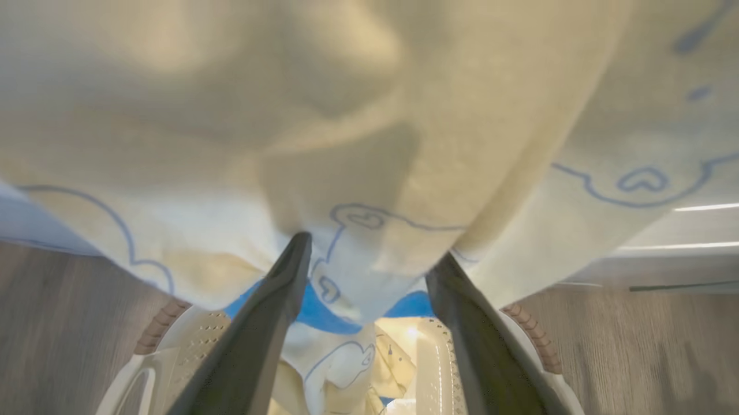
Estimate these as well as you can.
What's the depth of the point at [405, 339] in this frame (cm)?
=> 32.6 cm
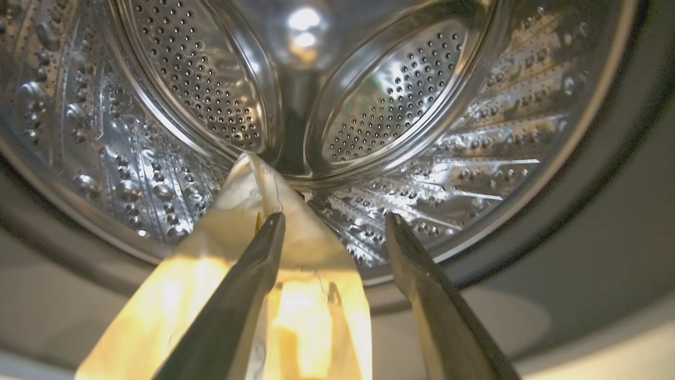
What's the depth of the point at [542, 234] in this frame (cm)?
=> 12.9 cm
